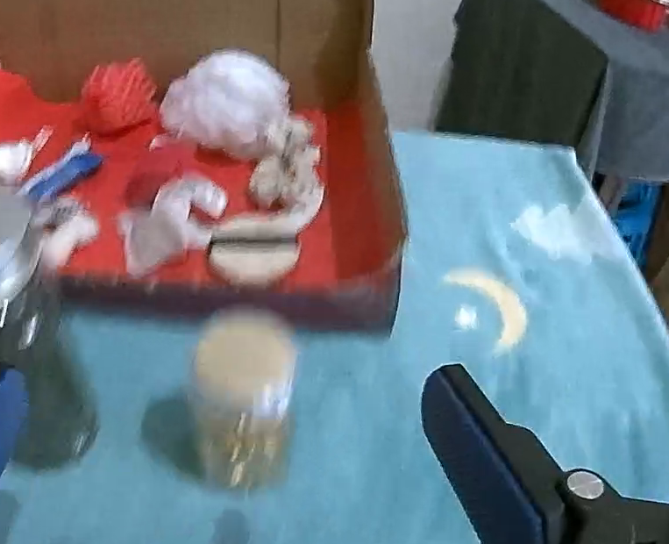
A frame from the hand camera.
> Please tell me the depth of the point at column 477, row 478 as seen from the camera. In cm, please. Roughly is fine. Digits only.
9
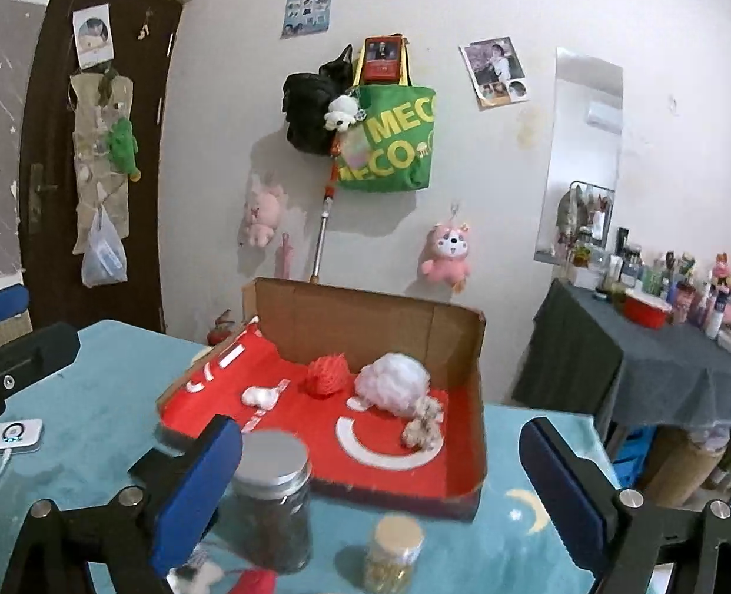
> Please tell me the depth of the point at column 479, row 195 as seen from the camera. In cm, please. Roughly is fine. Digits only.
126
